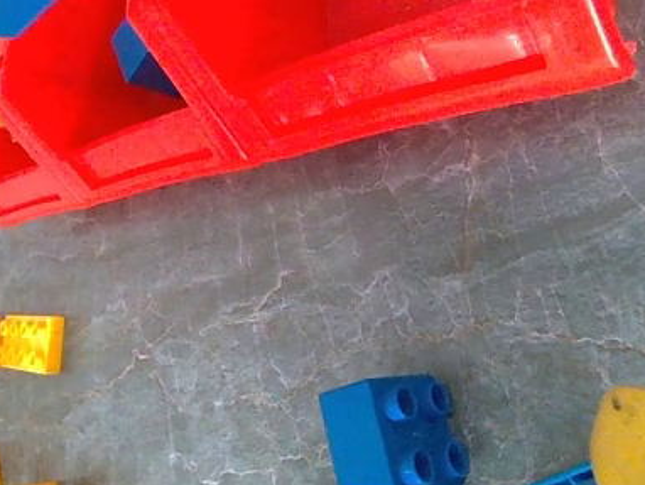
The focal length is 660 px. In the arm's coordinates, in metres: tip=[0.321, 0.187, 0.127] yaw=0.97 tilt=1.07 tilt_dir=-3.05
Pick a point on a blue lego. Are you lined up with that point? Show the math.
Blue lego: at (392, 441)
Going straight down, the gripper lands at: (599, 395)
Gap right in the image ≈ -0.043 m
Gap up in the image ≈ -0.011 m
Image right, in the arm's axes = (cos(yaw), sin(yaw)) = (cos(0.97), sin(0.97)) = (0.565, 0.825)
Image up, in the arm's axes = (-sin(yaw), cos(yaw)) = (-0.825, 0.565)
Move = gap right × image right + gap up × image up = -0.043 × (0.565, 0.825) + (-0.011) × (-0.825, 0.565) = (-0.015, -0.042) m
New position = tip + move = (0.321, 0.187) + (-0.015, -0.042) = (0.306, 0.145) m
Distance to move = √((-0.015)² + (-0.042)²) = 0.045 m
Lined up (within 0.02 m)? 0.045 ≥ 0.02, so no
